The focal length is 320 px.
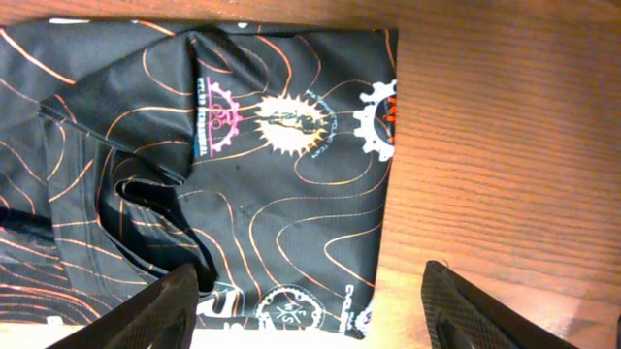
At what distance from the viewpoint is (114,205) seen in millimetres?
183

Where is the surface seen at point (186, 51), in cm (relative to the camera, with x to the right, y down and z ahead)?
(-6.3, -6.4, 16.4)

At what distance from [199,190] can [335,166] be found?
8.2cm

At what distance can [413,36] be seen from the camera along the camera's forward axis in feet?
0.569

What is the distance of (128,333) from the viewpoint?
60 millimetres

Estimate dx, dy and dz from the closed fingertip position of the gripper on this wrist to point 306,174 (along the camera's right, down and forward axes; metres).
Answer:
(-0.001, -0.034, 0.090)

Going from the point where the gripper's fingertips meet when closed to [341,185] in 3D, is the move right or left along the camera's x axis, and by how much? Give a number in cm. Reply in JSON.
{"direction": "right", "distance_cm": 2.0}

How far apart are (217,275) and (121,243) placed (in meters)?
0.060

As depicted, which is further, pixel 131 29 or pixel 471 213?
pixel 471 213

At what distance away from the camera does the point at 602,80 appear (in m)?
0.181

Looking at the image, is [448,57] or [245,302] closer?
[448,57]

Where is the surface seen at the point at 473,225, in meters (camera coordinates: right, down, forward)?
(0.108, 0.034, 0.204)

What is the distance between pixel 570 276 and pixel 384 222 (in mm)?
138

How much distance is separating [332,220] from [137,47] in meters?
0.147

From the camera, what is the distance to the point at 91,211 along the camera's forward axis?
0.183 meters

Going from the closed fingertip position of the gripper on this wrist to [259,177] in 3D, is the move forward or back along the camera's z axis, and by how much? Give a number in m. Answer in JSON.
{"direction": "forward", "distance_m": 0.091}

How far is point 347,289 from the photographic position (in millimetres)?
204

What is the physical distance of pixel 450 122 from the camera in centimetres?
18.6

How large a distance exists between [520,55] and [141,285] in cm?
26.4

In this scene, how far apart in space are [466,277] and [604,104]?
0.441 feet

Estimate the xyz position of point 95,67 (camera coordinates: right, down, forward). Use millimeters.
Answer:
(-118, -59, 173)

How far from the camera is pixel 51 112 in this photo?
16.8 cm

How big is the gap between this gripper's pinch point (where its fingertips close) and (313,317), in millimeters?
132

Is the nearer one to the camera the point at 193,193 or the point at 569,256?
the point at 193,193

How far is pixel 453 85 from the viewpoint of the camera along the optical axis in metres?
0.181
